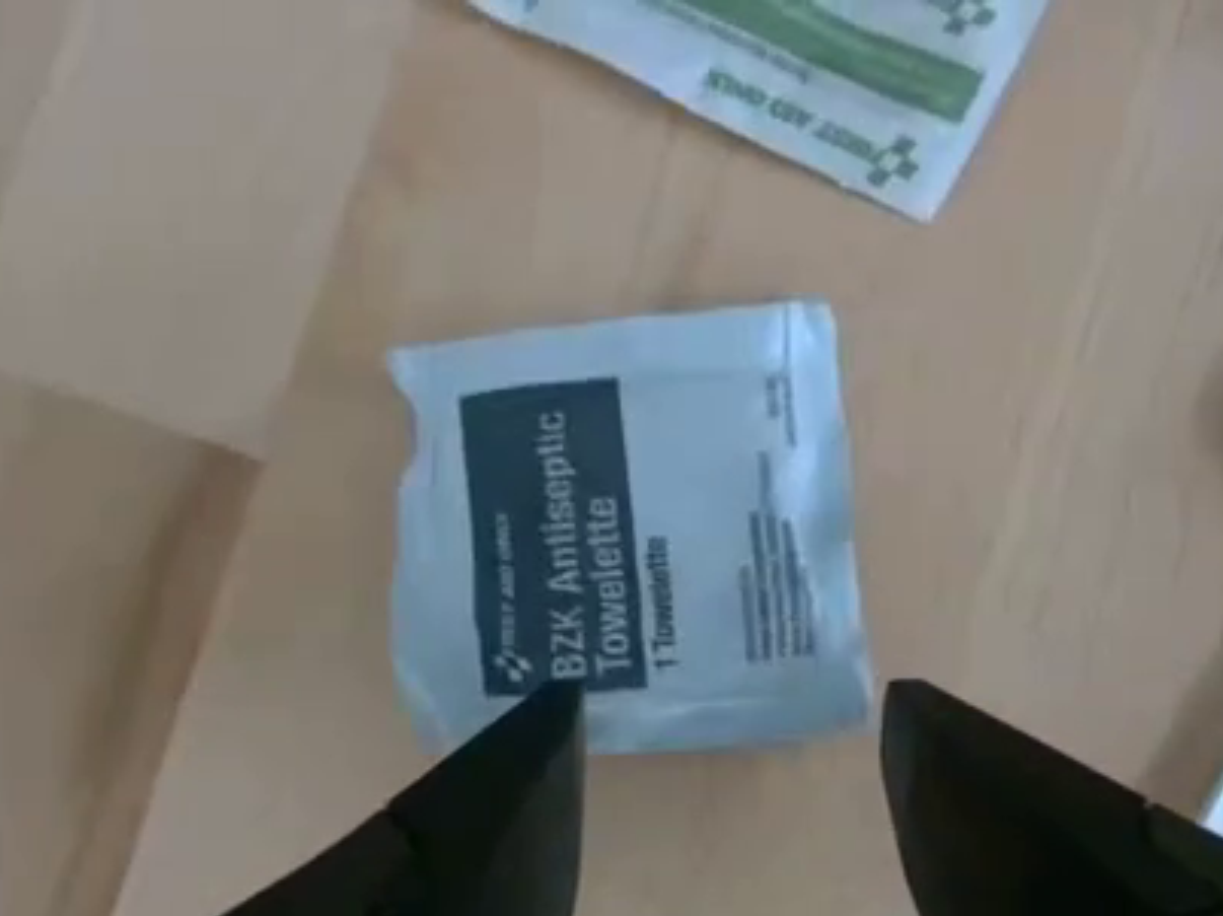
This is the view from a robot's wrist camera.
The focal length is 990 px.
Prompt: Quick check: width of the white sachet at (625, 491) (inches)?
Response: 2.1 in.

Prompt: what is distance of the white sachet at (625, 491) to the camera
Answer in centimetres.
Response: 11.8 cm.

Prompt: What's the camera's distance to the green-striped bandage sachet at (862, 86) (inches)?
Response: 4.6 in.

